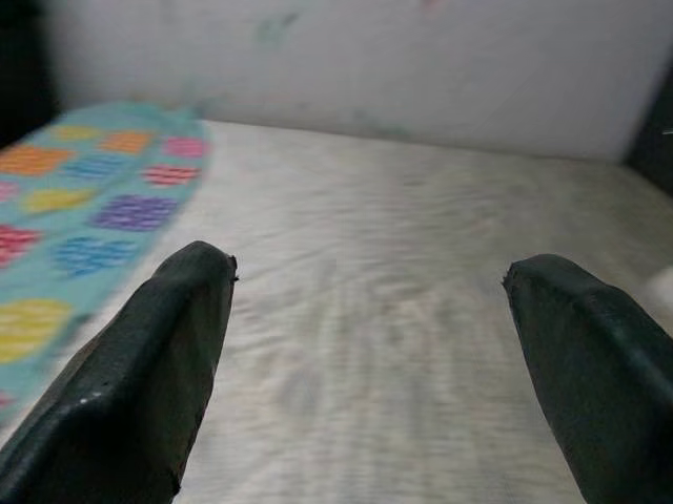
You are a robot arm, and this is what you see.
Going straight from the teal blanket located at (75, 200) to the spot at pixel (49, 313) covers 320 mm.
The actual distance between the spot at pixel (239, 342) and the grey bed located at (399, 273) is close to 294 mm.
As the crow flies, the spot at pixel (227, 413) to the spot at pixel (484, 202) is 737 mm.
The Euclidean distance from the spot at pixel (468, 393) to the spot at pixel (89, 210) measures 714 mm.
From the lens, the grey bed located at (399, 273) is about 719 mm away.
